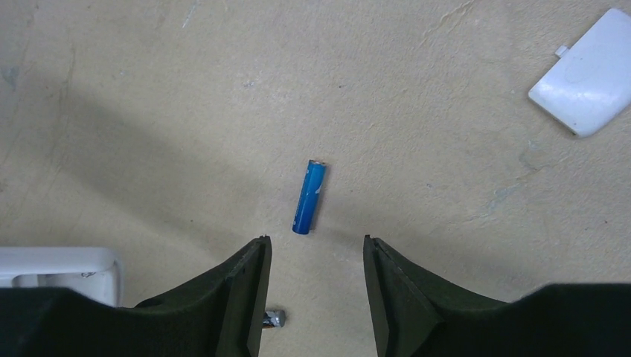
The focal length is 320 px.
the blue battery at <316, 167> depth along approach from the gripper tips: 5 centimetres
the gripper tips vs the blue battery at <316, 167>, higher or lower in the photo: lower
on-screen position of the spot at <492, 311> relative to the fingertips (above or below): below
